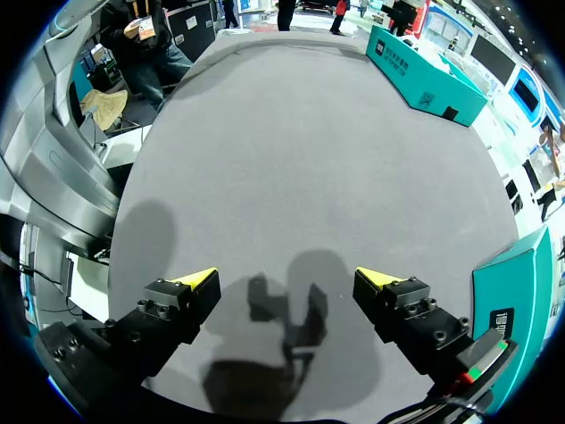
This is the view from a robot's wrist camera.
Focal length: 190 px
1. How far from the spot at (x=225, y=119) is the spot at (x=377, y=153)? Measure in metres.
0.279
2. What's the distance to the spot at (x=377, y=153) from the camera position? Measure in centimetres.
27.9
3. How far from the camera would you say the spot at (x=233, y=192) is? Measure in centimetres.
25.3
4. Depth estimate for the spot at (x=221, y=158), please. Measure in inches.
10.8
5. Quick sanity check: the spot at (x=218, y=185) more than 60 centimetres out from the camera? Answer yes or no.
no
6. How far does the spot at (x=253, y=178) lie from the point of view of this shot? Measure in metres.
0.261
